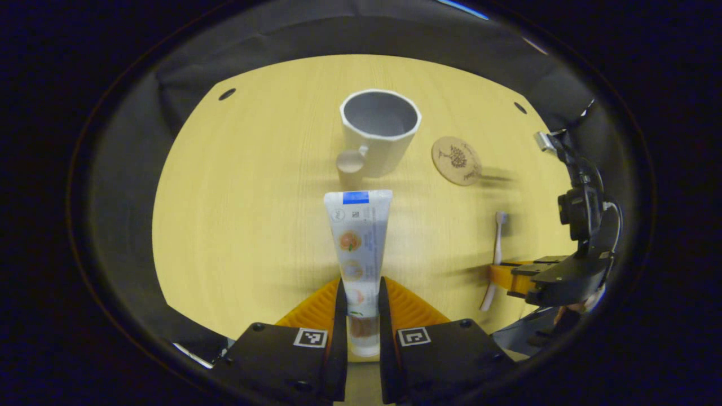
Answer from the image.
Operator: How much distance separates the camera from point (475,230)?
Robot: 25.1 cm
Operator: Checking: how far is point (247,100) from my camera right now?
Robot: 32.5 cm
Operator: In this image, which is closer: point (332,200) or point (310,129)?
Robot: Point (332,200)
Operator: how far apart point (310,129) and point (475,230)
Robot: 34.8 cm
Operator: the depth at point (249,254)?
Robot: 24.7 cm
